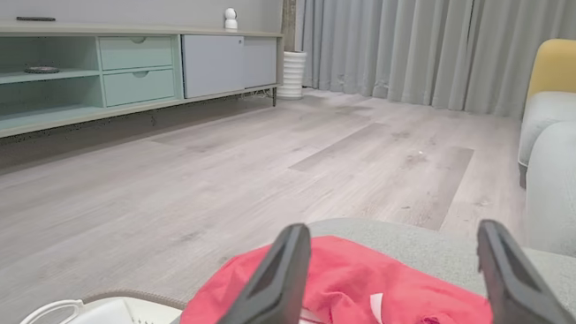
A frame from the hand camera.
Which of the spot at (257, 68) and the spot at (91, 10) is at the greater distance from the camera?
=> The spot at (257, 68).
The spot at (451, 101) is how far from the camera in feet?
=> 12.0 ft.
What's the depth of the spot at (374, 205) in this frame in feet?
=> 5.0 ft.
